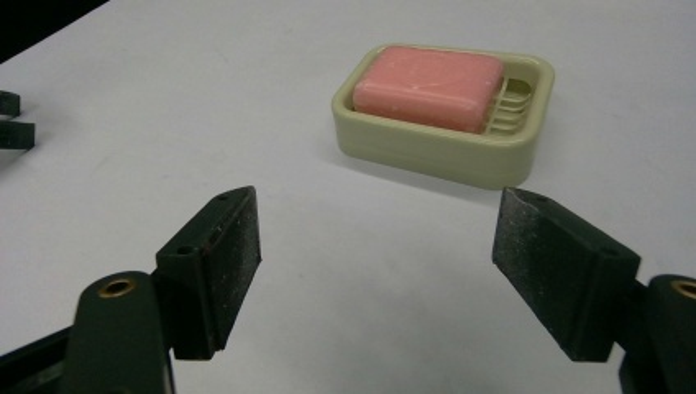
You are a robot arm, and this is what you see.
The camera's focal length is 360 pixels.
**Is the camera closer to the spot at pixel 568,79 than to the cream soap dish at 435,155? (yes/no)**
No.

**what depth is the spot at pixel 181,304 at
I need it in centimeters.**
Around 6.9 cm.

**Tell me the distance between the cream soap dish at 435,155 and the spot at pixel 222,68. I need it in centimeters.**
Around 24.5 cm.

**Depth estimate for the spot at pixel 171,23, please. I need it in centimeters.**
Around 43.5 cm.

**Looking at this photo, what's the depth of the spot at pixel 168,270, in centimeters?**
Around 6.8 cm.

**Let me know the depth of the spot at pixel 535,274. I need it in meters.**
Around 0.086 m.

